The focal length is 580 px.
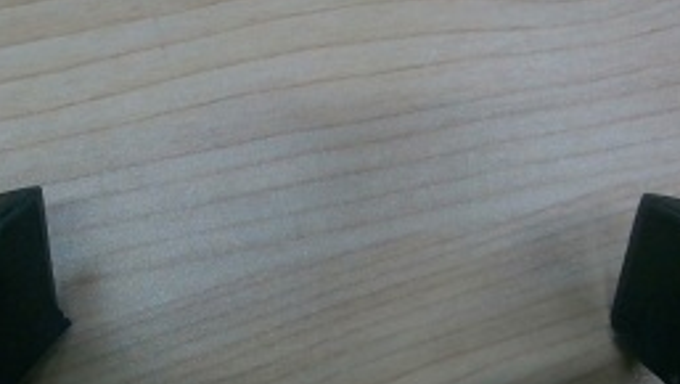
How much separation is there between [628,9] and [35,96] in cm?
12.6

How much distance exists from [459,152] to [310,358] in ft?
0.16

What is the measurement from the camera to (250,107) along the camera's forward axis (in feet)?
0.37

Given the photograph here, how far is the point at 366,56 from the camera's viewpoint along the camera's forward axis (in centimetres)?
12.0

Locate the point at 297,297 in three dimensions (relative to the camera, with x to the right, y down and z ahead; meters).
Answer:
(-0.007, 0.018, 0.097)

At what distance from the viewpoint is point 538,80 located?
12.1 centimetres

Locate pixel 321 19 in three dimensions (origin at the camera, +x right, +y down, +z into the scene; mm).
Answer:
(-4, -37, 123)

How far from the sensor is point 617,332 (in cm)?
10.0

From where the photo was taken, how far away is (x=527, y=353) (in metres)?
0.10

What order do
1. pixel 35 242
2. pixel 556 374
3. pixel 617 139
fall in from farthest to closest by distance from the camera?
pixel 617 139
pixel 556 374
pixel 35 242

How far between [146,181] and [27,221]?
0.102 feet

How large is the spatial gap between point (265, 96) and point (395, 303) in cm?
4.7

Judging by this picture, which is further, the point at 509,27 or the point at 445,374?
the point at 509,27

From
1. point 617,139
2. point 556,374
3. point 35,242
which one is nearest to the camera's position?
point 35,242

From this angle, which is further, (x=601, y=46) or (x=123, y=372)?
(x=601, y=46)

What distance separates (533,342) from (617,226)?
28mm

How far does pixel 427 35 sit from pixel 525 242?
0.156ft

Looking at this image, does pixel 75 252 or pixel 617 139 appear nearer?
pixel 75 252

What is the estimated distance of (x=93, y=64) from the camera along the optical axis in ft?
0.37

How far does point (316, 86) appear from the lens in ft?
0.38

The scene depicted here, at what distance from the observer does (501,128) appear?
0.12 meters

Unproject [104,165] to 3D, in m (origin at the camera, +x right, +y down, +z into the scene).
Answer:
(-0.044, -0.005, 0.104)

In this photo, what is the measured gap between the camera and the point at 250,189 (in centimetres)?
10.5
